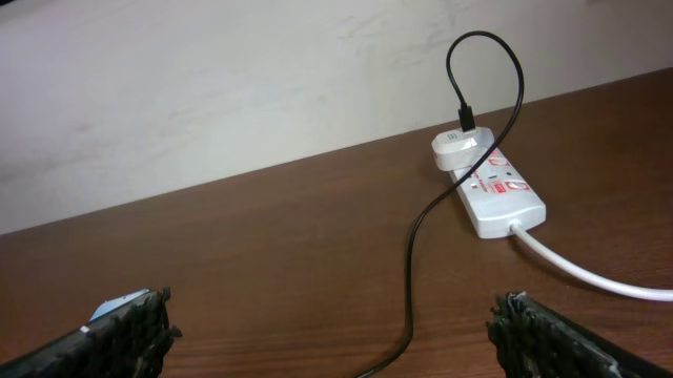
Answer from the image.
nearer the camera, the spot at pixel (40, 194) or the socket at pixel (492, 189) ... The socket at pixel (492, 189)
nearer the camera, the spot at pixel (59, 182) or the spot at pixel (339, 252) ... The spot at pixel (339, 252)
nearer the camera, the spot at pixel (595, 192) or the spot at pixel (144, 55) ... The spot at pixel (595, 192)
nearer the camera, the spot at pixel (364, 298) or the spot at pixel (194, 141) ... The spot at pixel (364, 298)
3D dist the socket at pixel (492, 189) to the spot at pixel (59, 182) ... 32.1 inches
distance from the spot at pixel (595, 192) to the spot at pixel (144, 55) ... 26.2 inches
